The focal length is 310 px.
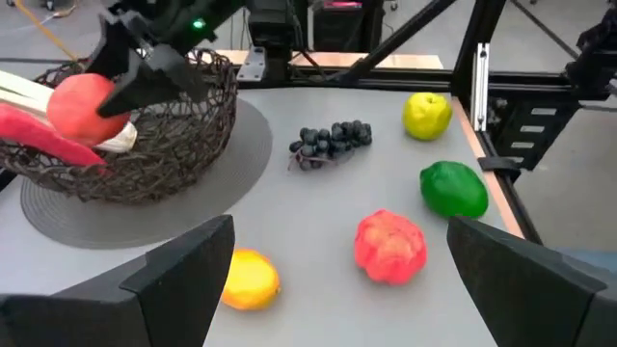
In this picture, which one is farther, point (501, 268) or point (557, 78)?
point (557, 78)

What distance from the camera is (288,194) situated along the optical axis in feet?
1.436

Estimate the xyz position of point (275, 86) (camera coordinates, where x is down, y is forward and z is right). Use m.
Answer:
(-0.183, 0.632, -0.072)

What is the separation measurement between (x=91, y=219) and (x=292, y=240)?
0.270 metres

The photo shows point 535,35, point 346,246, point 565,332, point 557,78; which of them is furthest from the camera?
point 535,35

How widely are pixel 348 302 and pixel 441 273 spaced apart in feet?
0.369

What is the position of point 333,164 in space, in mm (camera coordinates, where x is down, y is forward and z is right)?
(-19, 475, 34)

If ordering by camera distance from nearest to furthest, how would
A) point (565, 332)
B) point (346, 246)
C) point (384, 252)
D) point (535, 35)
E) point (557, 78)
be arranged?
1. point (565, 332)
2. point (384, 252)
3. point (346, 246)
4. point (557, 78)
5. point (535, 35)

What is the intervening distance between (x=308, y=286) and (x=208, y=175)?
22.6cm

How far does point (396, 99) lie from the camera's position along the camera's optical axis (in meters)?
0.595

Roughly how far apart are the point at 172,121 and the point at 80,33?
3522mm

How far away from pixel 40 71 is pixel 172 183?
3.139 meters

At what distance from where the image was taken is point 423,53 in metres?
2.691

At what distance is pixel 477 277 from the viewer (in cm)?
8.9

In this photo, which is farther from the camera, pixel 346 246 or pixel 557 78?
pixel 557 78

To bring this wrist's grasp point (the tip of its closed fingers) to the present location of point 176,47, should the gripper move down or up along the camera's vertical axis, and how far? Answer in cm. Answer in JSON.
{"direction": "up", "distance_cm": 15.3}

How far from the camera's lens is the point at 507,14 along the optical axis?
130.58 inches

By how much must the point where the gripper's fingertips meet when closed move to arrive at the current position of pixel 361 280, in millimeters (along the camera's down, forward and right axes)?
(97, 239, 46)

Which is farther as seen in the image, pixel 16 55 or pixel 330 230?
pixel 16 55

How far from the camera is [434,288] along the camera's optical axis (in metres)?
0.340

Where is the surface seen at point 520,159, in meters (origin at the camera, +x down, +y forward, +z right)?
(-0.038, 0.698, 0.472)

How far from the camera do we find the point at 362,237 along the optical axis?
0.325 m

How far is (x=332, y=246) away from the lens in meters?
0.379

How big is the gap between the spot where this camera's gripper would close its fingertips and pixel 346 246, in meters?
0.279

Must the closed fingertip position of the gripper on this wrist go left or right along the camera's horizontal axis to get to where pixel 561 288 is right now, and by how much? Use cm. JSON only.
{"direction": "right", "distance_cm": 4.1}

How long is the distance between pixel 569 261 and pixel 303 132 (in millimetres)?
426

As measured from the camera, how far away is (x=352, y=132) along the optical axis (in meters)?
0.462
